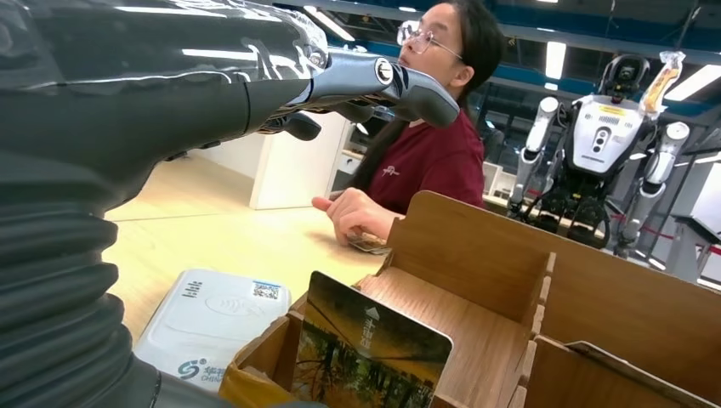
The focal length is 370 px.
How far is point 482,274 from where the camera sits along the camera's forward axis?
0.22m

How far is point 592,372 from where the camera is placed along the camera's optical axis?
0.13 metres

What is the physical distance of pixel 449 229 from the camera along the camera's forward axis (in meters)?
0.23

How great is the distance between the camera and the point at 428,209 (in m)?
0.23

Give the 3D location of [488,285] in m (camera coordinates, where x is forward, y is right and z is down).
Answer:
(0.219, 0.076, 0.050)

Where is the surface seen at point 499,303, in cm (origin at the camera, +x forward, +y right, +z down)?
(21.7, 8.2, 6.0)

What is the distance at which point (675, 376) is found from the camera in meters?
0.18

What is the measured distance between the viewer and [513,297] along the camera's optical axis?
0.699 ft

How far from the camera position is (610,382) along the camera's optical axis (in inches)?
5.11

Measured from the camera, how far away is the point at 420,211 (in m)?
0.23

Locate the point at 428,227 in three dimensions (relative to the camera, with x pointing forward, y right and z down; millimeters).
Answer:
(234, 43, 17)

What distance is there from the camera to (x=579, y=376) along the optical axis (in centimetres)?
13.5
